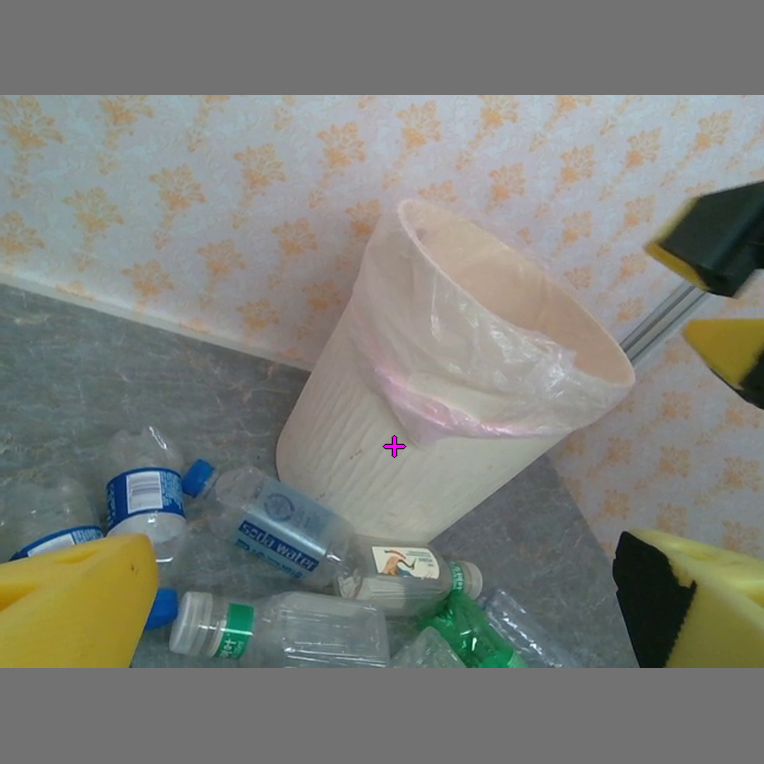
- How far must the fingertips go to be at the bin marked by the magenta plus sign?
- 30.0 cm
